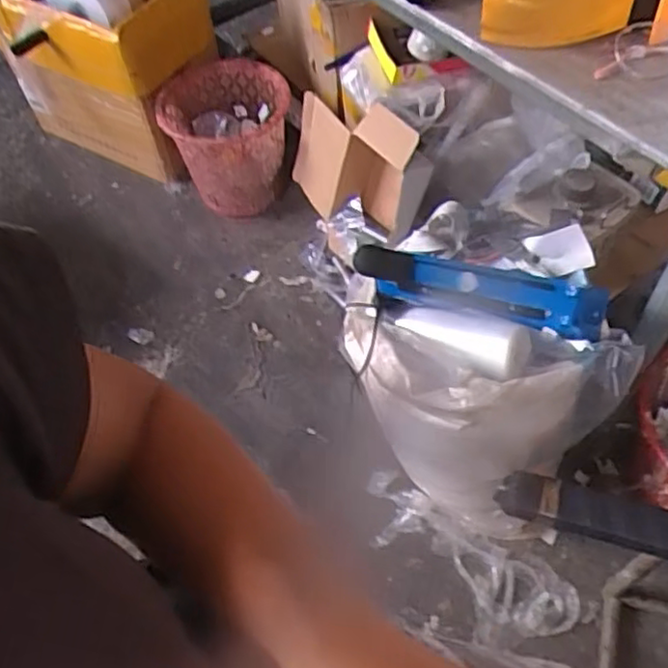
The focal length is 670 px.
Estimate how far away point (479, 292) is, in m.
0.822
